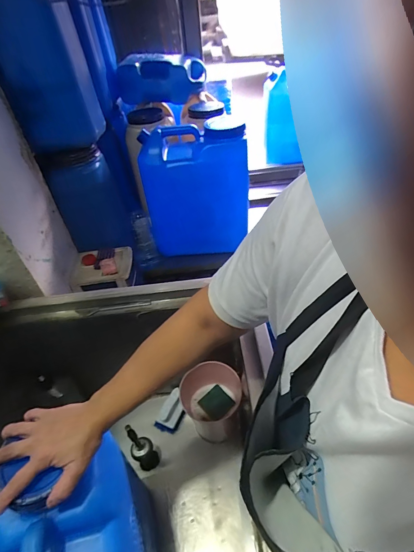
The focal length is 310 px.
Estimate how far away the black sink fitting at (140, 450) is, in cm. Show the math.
Opposite edges: (124, 427), (156, 467)
Physical size: about 12.2 cm
Apparent size = sqrt((156 - 124)^2 + (467 - 427)^2) = 51 px
Depth = focal length * physical size / apparent size = 310 * 12.2 / 51 = 74.2 cm
